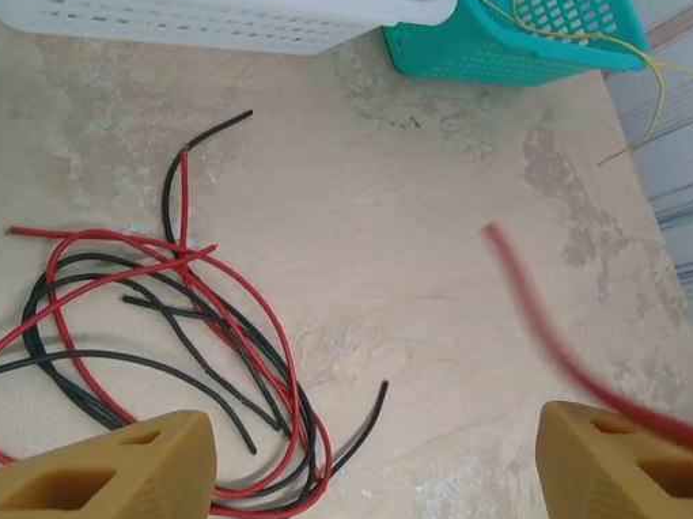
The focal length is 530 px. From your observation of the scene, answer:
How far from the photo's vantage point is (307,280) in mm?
322

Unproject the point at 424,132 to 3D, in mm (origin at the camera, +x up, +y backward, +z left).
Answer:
(102, -419, -63)

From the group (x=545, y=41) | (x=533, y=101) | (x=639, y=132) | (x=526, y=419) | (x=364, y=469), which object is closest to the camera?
(x=364, y=469)

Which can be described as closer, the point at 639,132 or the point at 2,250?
the point at 2,250

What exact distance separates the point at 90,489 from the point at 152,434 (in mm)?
11

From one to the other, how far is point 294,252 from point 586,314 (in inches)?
11.96

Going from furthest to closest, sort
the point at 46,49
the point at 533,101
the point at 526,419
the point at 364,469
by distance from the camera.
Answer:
the point at 533,101 → the point at 526,419 → the point at 364,469 → the point at 46,49

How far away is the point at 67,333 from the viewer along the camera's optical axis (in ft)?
0.790

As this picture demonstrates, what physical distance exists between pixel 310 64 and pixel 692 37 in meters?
0.532

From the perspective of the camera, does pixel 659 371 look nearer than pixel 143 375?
No

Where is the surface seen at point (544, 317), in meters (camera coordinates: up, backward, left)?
(-0.049, -0.444, -0.168)

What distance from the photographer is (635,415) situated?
80mm

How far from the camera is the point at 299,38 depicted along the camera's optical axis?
0.318 metres

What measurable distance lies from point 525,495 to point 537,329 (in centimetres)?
12.8

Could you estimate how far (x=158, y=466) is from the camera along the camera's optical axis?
0.246 ft

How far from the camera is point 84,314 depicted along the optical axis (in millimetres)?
250

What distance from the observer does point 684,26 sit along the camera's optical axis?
623 mm

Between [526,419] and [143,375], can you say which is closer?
[143,375]

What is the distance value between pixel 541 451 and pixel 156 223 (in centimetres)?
23.5

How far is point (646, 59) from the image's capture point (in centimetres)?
44.6

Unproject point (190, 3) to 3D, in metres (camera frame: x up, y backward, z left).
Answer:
(0.118, -0.241, 0.072)

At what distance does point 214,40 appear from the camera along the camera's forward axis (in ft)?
0.995

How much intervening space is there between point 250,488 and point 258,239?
132 mm
